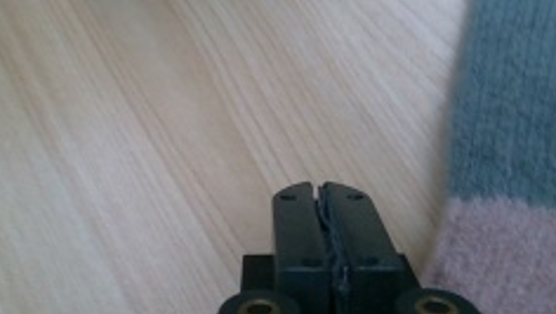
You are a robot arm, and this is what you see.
distance camera to the surface at [502, 234] - 122 millimeters
camera range to the surface at [498, 105] - 131 millimeters
sensor-to-surface at [170, 135] distance - 143 millimeters
estimated 3D distance, the surface at [184, 86] to the surface at [502, 234] - 93 millimeters
camera-to-surface at [12, 173] distance - 147 millimeters
